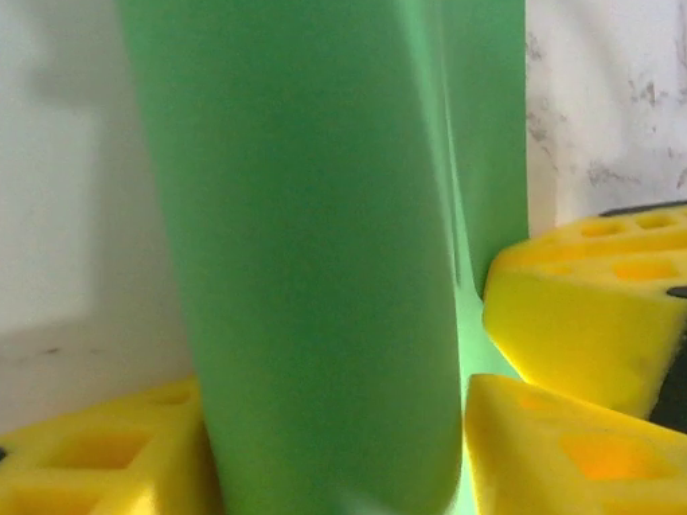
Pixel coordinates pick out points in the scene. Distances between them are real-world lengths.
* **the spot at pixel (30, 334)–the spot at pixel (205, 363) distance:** 25 mm
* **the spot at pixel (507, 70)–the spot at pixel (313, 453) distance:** 90 mm
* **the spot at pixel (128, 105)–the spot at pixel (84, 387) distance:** 42 mm
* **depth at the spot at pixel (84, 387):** 79 mm
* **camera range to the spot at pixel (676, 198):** 178 mm
